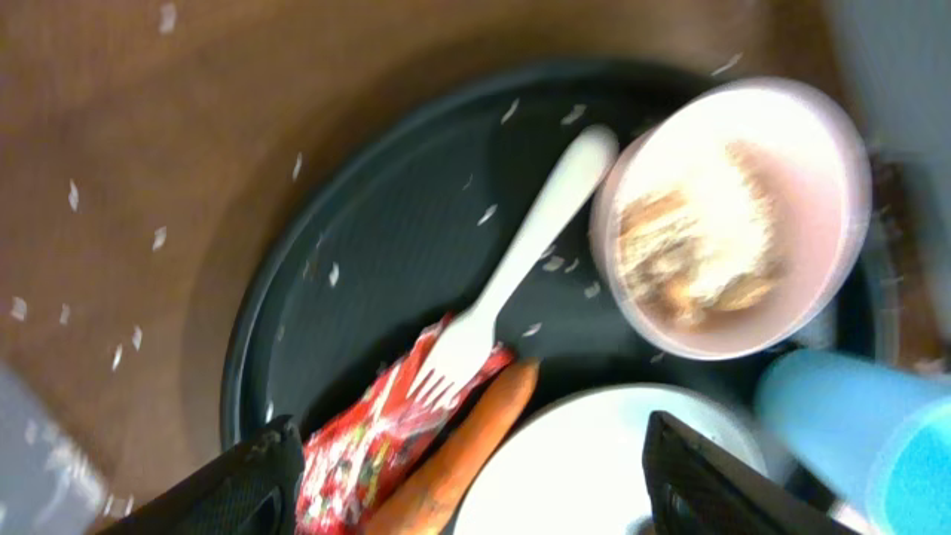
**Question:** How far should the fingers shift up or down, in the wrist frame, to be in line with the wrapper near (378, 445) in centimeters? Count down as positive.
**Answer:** +11.6

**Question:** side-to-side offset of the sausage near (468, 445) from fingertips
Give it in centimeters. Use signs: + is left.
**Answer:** +0.3

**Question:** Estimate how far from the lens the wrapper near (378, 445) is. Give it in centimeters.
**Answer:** 24.4

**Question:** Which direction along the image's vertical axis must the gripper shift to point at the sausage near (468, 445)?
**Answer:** down

